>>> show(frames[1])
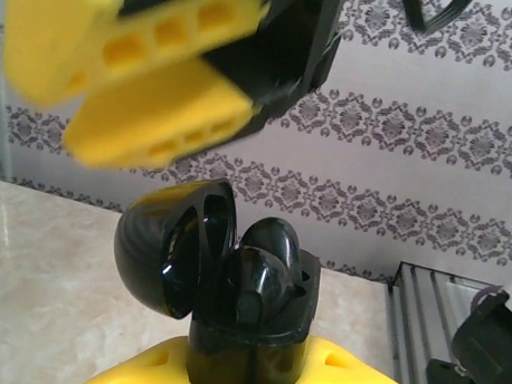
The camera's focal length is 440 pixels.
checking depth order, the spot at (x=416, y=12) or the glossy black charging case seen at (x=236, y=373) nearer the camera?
The glossy black charging case seen at (x=236, y=373)

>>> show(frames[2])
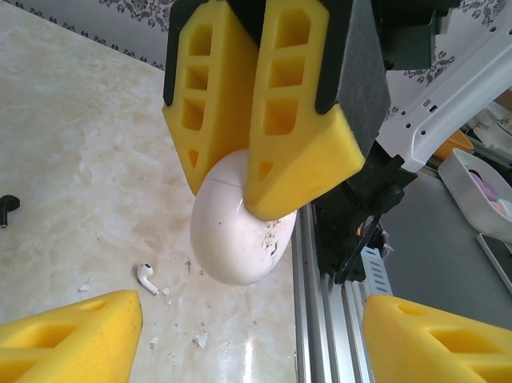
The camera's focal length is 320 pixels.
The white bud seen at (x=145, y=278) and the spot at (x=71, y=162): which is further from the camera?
The spot at (x=71, y=162)

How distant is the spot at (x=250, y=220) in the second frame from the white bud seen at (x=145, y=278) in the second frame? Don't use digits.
Twenty-four centimetres

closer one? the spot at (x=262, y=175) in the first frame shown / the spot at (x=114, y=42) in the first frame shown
The spot at (x=114, y=42) in the first frame shown

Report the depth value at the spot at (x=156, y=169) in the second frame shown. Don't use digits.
Forty-one centimetres

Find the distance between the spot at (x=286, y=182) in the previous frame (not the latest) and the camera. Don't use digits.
Sixty-nine centimetres

